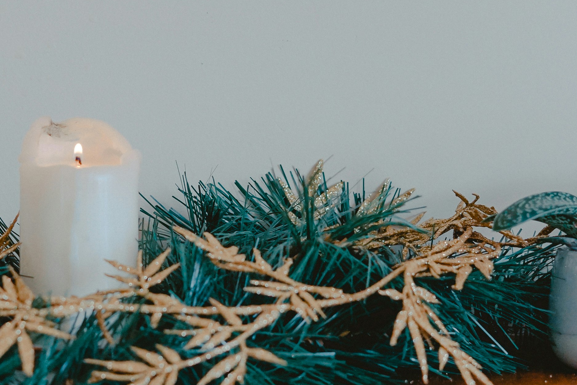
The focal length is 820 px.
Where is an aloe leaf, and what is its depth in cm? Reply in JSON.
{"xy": [566, 208], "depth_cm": 47.1}
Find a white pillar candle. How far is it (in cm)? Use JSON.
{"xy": [77, 205], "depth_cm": 46.4}
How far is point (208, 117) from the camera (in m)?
0.625
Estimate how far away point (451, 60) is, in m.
0.623
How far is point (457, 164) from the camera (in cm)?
62.1
